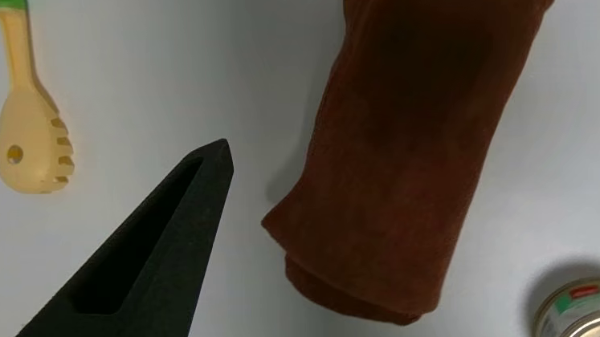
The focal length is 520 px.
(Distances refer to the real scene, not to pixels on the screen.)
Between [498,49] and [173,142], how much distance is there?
180mm

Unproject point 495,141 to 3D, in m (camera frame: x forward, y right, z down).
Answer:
(0.256, 0.101, -0.014)

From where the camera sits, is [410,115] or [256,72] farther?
[256,72]

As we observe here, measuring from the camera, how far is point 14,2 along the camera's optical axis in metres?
0.31

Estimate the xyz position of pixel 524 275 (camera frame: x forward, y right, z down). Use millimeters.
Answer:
(261, 119, 57)

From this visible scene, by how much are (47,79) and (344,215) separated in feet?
0.62

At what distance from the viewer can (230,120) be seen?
293 millimetres

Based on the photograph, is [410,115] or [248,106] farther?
[248,106]

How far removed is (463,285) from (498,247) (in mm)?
28

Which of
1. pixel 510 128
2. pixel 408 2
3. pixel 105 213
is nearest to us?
pixel 408 2

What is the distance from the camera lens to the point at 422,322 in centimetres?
27.9

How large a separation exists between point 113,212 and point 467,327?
0.695 ft

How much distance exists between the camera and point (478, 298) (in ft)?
0.88

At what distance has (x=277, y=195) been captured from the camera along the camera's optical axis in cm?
29.2

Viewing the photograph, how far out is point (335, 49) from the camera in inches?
10.70

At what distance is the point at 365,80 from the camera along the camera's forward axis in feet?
0.79

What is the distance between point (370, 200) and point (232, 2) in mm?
128

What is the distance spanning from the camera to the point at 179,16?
0.29 m

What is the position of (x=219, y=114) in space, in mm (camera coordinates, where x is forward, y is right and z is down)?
(294, -42, -29)

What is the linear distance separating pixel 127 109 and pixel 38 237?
0.325 feet

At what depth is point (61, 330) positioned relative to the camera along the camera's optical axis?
0.07 metres

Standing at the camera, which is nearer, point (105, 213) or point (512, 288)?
point (512, 288)

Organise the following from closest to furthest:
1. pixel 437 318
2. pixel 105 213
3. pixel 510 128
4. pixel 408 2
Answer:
pixel 408 2, pixel 510 128, pixel 437 318, pixel 105 213
